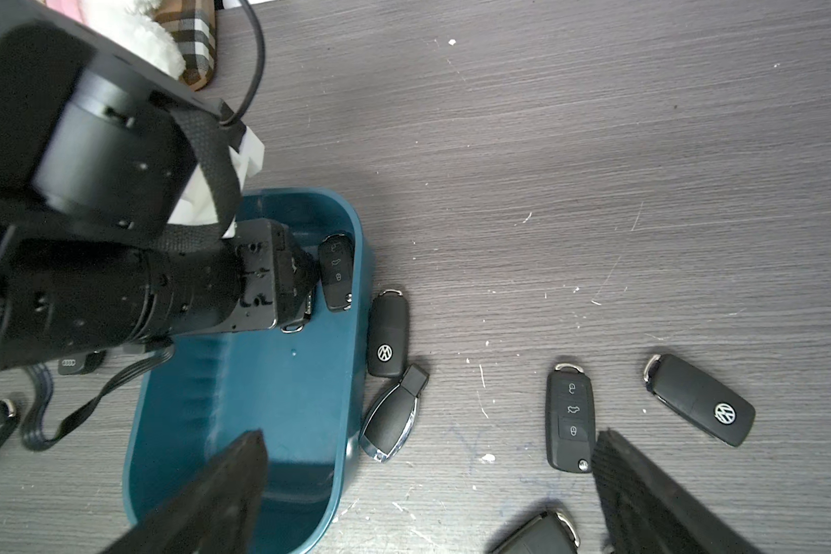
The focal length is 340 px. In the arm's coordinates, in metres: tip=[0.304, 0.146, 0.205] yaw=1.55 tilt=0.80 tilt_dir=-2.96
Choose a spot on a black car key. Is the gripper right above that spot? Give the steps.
Black car key: at (682, 386)
Spot straight below the gripper: (490, 397)
Offset right in the image ≈ 0.137 m
Offset up in the image ≈ 0.011 m
Image right, in the arm's axes = (cos(yaw), sin(yaw)) = (cos(1.55), sin(1.55)) = (0.021, 1.000)
Image up, in the arm's axes = (-sin(yaw), cos(yaw)) = (-1.000, 0.021)
Move = offset right × image right + offset up × image up = 0.137 × (0.021, 1.000) + 0.011 × (-1.000, 0.021) = (-0.008, 0.137) m
New position = tip + move = (0.304, 0.146) + (-0.008, 0.137) = (0.296, 0.283) m
Length of the move = √((-0.008)² + 0.137²) = 0.137 m
Lined up (within 0.02 m)? 0.137 ≥ 0.02, so no
